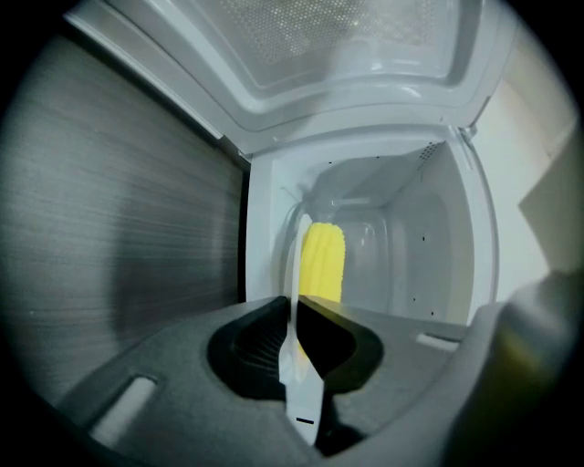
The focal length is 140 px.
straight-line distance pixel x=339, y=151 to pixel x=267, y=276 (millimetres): 140
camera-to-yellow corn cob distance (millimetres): 139
